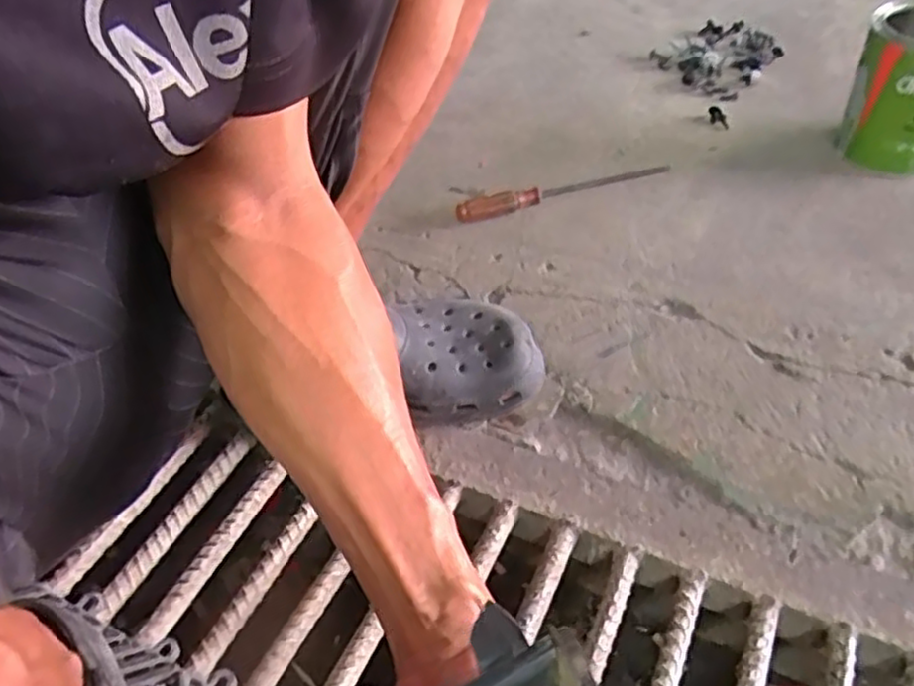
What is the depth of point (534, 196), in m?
0.727
